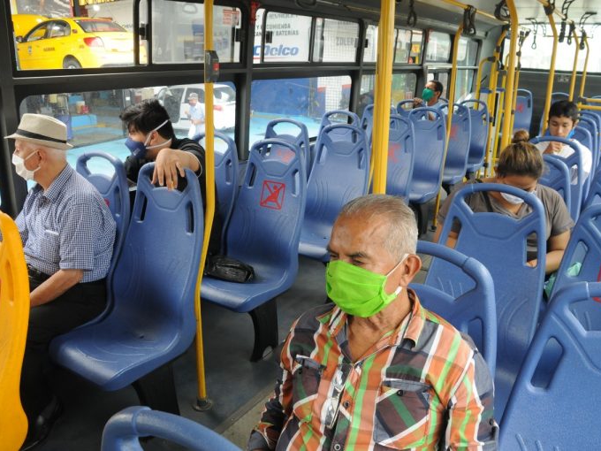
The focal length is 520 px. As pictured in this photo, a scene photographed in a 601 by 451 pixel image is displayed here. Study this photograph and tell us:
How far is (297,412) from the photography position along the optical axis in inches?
53.8

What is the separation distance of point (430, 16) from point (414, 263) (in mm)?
7253

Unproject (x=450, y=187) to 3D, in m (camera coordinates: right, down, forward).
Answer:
(1.75, -0.44, 6.02)

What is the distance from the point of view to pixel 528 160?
2.56 m

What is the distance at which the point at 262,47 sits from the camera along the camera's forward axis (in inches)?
196

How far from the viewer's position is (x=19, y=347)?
5.47 ft

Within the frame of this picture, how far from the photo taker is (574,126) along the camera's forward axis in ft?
16.2

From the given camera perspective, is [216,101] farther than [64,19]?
Yes

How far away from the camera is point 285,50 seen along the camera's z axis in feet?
17.7

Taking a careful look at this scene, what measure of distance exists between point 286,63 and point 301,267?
7.27 ft

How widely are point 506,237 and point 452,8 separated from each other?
5915mm

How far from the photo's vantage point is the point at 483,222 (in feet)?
7.34

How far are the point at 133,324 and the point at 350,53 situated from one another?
4.91 m

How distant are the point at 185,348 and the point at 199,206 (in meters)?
0.64

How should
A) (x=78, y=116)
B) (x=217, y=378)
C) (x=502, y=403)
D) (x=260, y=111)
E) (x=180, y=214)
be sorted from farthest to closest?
(x=260, y=111) → (x=78, y=116) → (x=217, y=378) → (x=180, y=214) → (x=502, y=403)

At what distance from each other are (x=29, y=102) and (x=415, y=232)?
8.97 ft

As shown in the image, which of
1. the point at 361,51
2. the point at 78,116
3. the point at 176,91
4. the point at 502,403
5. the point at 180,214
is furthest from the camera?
the point at 361,51

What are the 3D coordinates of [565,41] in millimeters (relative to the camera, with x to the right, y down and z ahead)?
(5396, -3756, 10448)

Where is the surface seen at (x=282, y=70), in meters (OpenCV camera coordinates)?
(-0.18, -1.58, 5.27)

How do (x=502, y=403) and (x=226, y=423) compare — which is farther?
(x=226, y=423)

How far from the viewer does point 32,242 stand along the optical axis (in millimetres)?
2572

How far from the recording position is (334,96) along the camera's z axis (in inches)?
260
